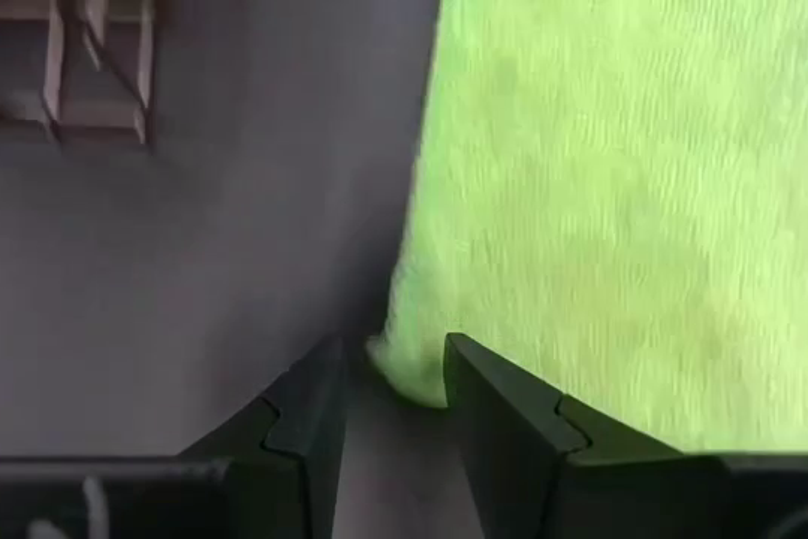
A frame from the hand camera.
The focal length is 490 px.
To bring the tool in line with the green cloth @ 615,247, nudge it right.
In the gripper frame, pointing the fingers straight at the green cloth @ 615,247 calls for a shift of 0.055 meters to the right and 0.021 meters up.
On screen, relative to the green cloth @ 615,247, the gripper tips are lower.
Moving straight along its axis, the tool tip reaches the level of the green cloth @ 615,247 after 0.017 meters.
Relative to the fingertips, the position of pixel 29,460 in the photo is lower.
